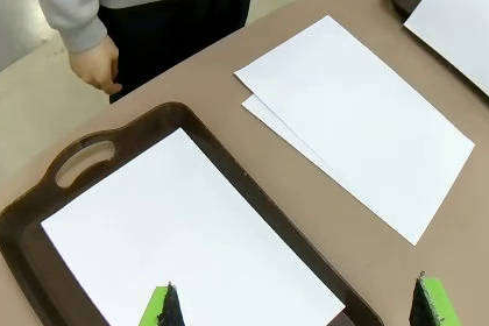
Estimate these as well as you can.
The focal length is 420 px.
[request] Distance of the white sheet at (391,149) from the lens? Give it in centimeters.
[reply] 57.6 centimeters
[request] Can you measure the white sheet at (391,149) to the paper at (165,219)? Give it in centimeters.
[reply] 31.7 centimeters
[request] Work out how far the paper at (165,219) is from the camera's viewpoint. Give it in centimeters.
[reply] 46.6 centimeters
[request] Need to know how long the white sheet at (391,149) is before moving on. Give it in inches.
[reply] 12.8 inches
